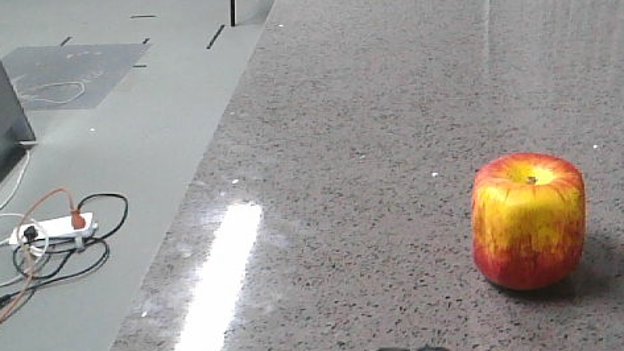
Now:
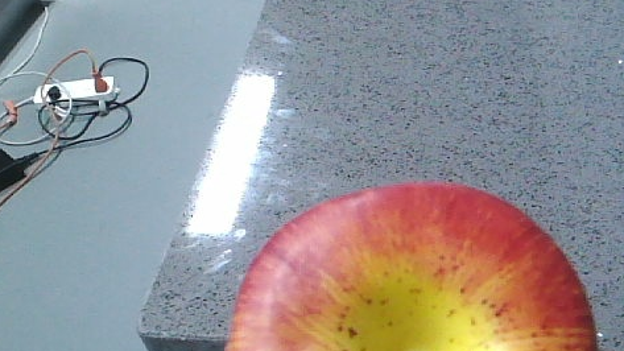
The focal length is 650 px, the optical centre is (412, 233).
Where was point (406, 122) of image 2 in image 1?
[371, 221]
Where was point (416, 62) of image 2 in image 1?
[380, 161]
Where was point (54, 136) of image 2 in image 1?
[28, 276]
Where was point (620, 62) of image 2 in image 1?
[595, 147]
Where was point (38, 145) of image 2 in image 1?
[12, 287]
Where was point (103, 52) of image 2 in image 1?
[83, 189]
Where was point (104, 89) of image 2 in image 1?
[82, 225]
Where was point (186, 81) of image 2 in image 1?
[166, 211]
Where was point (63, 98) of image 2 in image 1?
[40, 237]
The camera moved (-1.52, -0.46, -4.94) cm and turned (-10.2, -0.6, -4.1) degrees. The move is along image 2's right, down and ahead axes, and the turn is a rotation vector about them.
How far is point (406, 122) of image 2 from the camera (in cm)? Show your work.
Match in image 1: (371, 221)
Lens distortion: small
With the camera's turn undone = (371, 221) rotated by (10.2, 0.6, 4.1) degrees = (382, 101)
Parallax in x = 382 - 406 = -24 px
Pixels from centre = 382 - 412 = -30 px
Depth = (focal length * move right - pixels from centre * move ahead) / parallax = (650 * (-1.52) - (-30) * (-4.94)) / (-24) = (-988 - 148.2) / (-24) = -1136.2 / (-24) = 47.3 cm
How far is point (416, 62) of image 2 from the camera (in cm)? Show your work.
Match in image 1: (380, 161)
Lens distortion: small
With the camera's turn undone = (380, 161) rotated by (10.2, 0.6, 4.1) degrees = (395, 38)
Parallax in y = 38 - 62 = -24 px
Pixels from centre = 38 - 233 = -195 px
Depth = (focal length * move down - pixels from centre * move ahead) / parallax = (650 * (-0.46) - (-195) * (-4.94)) / (-24) = (-299 - 963.3) / (-24) = -1262.3 / (-24) = 52.6 cm
